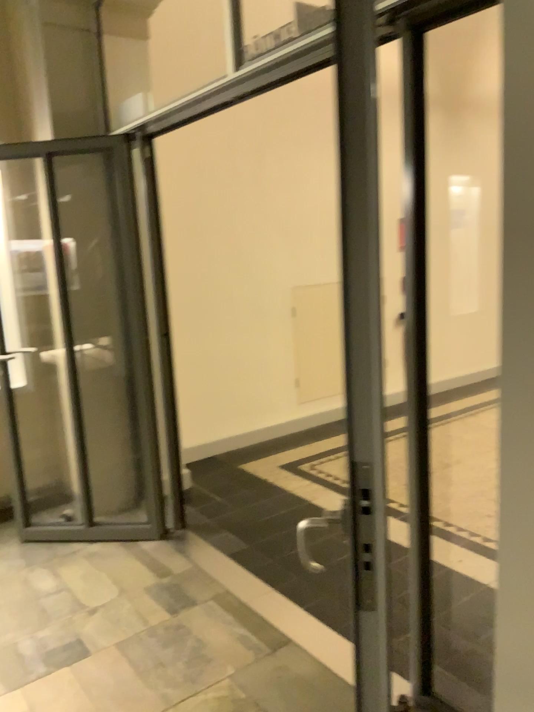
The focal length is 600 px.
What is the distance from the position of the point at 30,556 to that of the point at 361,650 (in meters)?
2.50

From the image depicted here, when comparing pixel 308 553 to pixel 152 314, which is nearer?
pixel 308 553

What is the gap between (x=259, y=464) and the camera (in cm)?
427

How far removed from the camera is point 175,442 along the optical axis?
3.34 m

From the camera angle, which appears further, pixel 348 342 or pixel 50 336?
pixel 50 336

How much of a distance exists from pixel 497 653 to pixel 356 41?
1266 millimetres

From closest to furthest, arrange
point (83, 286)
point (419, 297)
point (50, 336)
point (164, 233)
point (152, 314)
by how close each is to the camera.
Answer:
point (419, 297) → point (152, 314) → point (83, 286) → point (50, 336) → point (164, 233)

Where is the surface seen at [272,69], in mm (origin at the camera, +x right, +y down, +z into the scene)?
(24, -979, 2100)

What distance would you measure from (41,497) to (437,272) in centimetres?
303

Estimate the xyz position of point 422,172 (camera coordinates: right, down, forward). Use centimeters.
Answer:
(31, -34, 117)

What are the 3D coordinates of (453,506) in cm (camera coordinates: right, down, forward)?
(56, 47, 178)

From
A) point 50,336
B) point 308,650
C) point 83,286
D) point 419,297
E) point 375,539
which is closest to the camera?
point 419,297

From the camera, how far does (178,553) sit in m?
3.08

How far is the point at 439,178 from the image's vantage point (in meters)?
1.74

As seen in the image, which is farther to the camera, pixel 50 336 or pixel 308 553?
pixel 50 336

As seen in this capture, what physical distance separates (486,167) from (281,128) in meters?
3.46

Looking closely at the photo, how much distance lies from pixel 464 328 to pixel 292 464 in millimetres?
2728

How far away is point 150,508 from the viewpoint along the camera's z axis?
11.1 feet

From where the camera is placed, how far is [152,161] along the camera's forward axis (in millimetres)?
4055

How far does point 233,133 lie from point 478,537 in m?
3.61

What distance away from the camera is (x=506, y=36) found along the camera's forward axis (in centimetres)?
114

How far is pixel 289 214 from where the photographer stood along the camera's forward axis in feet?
15.9

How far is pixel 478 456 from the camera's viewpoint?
1.65m
